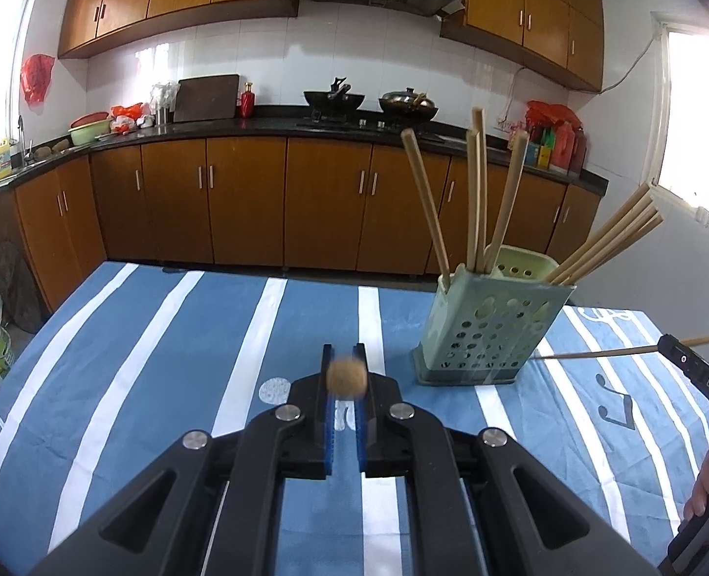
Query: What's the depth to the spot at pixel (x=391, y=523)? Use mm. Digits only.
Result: 177
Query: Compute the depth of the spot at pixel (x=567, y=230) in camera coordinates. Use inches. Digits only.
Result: 59.2
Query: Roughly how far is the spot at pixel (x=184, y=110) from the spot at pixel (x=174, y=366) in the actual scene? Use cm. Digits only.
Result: 181.6
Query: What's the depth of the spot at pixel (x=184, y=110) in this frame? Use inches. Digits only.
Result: 54.2
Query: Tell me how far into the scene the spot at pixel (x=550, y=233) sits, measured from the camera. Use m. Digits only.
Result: 1.512
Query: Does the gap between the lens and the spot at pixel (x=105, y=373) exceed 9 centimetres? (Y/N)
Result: Y
